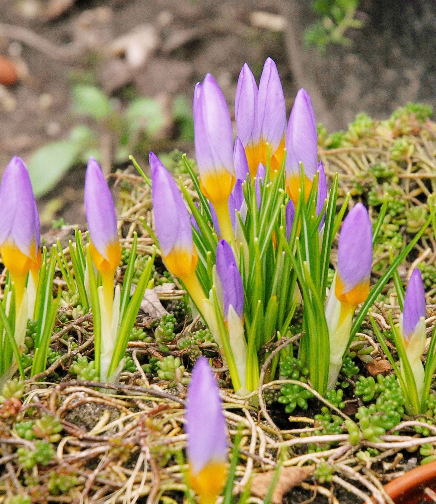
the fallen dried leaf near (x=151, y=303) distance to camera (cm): 41.2
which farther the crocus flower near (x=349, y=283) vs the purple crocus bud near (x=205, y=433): crocus flower
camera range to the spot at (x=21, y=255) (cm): 33.7
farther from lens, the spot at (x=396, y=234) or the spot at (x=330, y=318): spot at (x=396, y=234)
